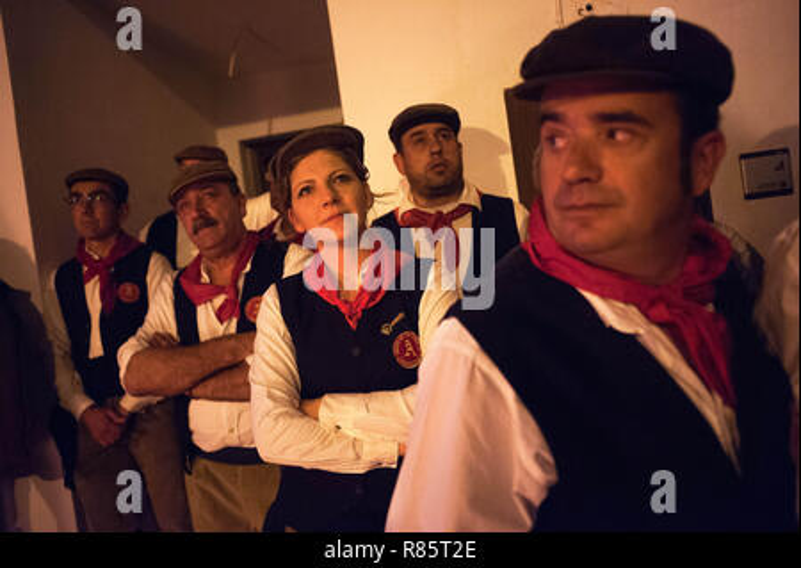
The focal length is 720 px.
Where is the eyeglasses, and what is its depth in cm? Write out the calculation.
Pixel: (89, 198)
Edges: (64, 200), (113, 196)
Size in pixels = sqrt((113 - 64)**2 + (200 - 196)**2) = 49 px
True size ~ 12.8 cm
Distance from the camera = focal length * true size / size in pixels = 720 * 12.8 / 49 = 188.1 cm
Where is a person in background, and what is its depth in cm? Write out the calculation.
Pixel: (335, 344)
Edges: (335, 529), (339, 127)
Size in pixels = sqrt((339 - 335)**2 + (529 - 127)**2) = 402 px
True size ~ 75.9 cm
Distance from the camera = focal length * true size / size in pixels = 720 * 75.9 / 402 = 135.9 cm
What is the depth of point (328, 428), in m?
1.31
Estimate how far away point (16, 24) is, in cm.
193.5
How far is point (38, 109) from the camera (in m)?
1.91
